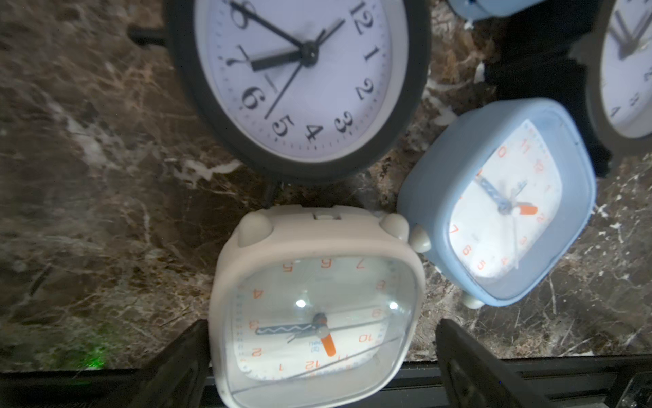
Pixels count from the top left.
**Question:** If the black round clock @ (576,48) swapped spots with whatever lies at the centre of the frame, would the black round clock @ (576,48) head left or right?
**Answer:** left

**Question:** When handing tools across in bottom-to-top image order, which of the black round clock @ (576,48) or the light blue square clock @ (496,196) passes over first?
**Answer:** the light blue square clock

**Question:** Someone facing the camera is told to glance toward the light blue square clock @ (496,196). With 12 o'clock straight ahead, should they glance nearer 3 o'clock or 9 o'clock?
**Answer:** 9 o'clock

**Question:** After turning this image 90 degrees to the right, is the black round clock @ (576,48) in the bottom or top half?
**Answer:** bottom

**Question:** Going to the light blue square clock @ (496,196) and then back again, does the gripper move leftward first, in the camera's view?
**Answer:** no

